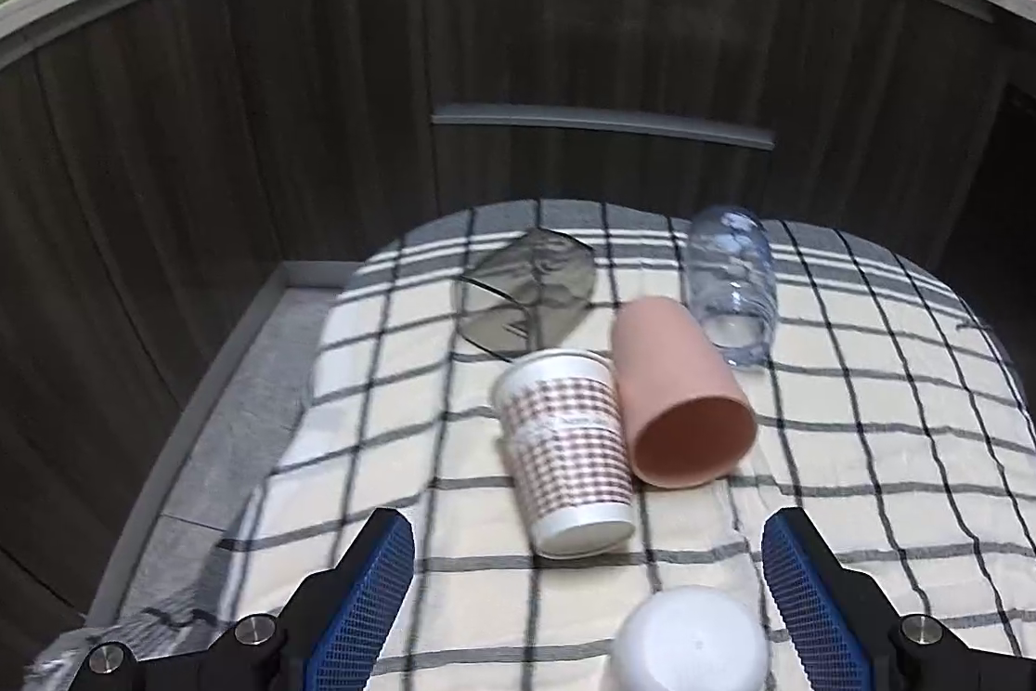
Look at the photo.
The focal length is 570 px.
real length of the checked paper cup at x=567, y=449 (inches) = 4.3
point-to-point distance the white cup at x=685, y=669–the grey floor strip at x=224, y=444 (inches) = 38.8
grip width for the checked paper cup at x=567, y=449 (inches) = 2.5
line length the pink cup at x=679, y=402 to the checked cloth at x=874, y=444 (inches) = 6.8
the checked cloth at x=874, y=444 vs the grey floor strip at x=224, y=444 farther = grey floor strip
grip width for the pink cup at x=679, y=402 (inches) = 2.6
